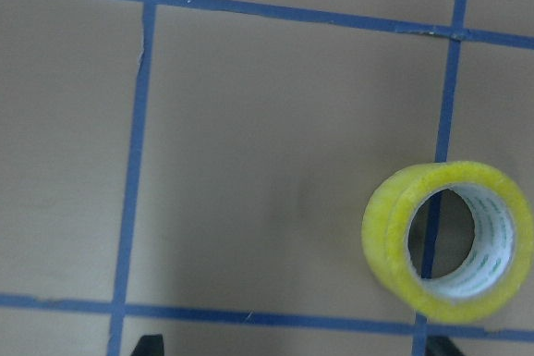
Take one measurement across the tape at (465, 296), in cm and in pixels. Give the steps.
True size ≈ 11.3 cm
Opposite edges: (449, 163), (449, 322)
Size in pixels = 322 − 163 = 159 px
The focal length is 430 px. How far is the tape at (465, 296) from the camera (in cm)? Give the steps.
Distance from the camera = focal length × true size ÷ size in pixels = 430 × 11.3 ÷ 159 = 30.6 cm
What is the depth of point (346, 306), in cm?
34.7
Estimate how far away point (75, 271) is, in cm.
33.2
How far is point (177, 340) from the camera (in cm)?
33.8
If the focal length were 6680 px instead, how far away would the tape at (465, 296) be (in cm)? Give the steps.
Distance from the camera = focal length × true size ÷ size in pixels = 6680 × 11.3 ÷ 159 = 474.7 cm
